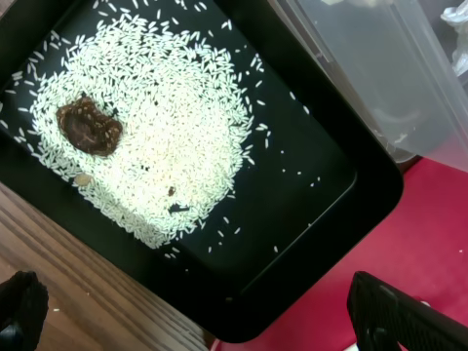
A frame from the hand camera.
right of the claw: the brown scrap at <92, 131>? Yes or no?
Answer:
No
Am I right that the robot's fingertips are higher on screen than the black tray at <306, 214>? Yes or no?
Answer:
No
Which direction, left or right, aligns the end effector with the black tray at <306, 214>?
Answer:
right
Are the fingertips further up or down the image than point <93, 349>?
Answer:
Up
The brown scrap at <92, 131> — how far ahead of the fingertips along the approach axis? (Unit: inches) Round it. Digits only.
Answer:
5
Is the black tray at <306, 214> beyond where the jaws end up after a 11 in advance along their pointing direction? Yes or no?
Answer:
No
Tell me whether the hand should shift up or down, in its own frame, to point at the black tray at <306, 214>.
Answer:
down
